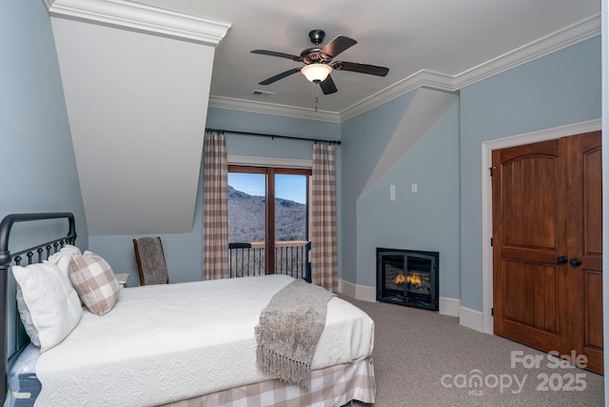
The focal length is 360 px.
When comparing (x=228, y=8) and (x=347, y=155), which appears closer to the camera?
(x=228, y=8)

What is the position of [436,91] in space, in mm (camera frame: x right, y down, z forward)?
(1556, -1326, 4230)

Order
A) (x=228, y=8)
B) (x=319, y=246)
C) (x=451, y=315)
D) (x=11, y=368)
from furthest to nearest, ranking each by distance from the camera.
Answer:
(x=319, y=246) → (x=451, y=315) → (x=228, y=8) → (x=11, y=368)

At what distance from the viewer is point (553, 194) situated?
3.22 metres

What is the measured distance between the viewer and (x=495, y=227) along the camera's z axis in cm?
374

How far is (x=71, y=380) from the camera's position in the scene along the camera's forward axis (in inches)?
65.3

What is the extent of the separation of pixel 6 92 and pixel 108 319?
1332 millimetres

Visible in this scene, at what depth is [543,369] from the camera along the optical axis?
9.69ft

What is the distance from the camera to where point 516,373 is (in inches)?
114

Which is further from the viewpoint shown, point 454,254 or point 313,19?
point 454,254

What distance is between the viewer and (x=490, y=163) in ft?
12.4

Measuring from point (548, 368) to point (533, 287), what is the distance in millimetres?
720

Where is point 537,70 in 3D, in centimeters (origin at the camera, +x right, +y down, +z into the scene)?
(217, -124, 334)

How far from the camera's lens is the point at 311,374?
2193mm

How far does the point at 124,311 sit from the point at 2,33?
1.65 metres

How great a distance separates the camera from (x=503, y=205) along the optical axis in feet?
12.0

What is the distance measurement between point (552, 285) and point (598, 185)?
954mm

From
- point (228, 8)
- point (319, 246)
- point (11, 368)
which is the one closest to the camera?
point (11, 368)

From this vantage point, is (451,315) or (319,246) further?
(319,246)

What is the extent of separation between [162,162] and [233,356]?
2460 mm

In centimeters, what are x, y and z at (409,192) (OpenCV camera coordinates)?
(142, -15, 484)

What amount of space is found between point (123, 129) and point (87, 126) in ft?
0.95

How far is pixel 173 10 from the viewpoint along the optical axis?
8.98 feet
